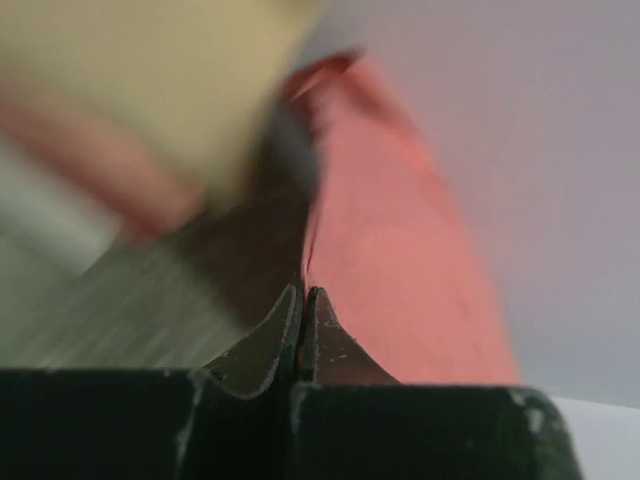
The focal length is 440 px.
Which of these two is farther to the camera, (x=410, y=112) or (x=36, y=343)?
(x=410, y=112)

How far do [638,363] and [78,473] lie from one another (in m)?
0.866

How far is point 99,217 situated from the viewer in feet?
1.028

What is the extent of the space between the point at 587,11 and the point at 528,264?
32.8 centimetres

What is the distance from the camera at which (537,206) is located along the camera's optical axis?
1.554 ft

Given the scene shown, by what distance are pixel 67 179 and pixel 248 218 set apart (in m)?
0.253

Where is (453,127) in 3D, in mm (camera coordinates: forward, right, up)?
(420, 127, 108)

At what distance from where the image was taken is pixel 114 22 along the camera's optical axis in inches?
11.38

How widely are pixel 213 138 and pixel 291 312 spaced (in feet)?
0.896

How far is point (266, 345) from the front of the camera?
0.304 ft

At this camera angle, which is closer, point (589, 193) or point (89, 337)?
point (89, 337)

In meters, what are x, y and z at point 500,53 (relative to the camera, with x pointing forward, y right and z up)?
(0.349, 0.145, 0.149)

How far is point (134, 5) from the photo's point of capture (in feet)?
0.991

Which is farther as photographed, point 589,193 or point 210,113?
point 589,193

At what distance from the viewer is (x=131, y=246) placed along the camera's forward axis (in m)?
0.390

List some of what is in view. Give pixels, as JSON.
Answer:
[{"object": "red cloth", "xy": [389, 252]}]

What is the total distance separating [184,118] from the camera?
0.330 meters

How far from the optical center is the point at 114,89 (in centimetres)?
28.2
